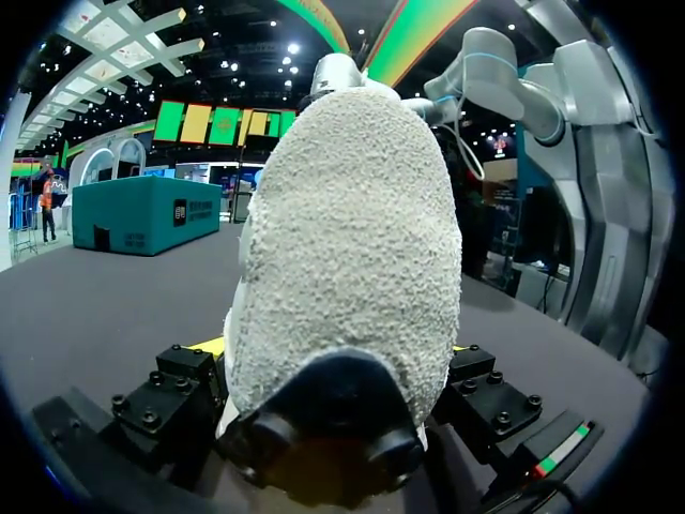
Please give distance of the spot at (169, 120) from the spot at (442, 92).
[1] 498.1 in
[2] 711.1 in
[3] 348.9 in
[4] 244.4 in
4

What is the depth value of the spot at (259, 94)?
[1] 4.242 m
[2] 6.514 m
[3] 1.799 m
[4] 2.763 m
1

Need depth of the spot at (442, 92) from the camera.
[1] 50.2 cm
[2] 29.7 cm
1

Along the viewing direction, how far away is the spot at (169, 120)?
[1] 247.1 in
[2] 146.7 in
2

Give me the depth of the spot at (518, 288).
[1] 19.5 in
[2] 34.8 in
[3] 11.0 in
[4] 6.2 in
2

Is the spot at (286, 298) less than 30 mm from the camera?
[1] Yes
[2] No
2

